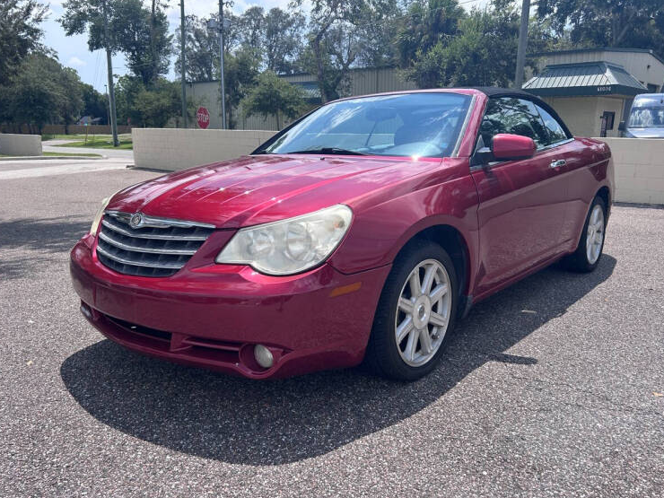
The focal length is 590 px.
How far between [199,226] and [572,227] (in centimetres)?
333

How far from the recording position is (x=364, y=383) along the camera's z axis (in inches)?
121

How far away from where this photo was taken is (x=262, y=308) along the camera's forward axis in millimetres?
2417

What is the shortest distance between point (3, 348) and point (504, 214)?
321 cm

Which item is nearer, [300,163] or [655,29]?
[300,163]

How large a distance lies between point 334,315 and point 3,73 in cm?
3102

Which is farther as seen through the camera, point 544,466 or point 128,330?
point 128,330

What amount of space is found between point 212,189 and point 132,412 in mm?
1154

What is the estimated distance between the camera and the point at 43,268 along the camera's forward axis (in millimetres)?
5690

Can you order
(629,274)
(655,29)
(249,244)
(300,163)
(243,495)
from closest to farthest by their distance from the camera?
(243,495)
(249,244)
(300,163)
(629,274)
(655,29)

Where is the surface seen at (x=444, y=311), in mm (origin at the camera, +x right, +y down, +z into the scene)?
(623, 348, 3258)

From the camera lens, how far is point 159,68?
189 feet

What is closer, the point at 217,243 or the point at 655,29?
the point at 217,243

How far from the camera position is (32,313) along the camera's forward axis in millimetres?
4264

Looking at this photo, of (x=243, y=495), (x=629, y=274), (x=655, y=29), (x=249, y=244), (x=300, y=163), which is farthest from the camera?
(x=655, y=29)

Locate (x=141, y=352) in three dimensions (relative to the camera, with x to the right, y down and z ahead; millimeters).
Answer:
(-891, 482, 2731)

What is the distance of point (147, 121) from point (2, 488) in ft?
150

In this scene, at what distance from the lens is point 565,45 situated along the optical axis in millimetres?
49974

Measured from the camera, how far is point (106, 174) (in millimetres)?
17200

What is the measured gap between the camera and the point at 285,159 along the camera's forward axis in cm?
373

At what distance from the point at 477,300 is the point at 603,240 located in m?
2.68

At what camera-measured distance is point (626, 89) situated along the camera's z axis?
2482 centimetres

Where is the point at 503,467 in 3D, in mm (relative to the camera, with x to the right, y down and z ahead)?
(688, 878, 2355)
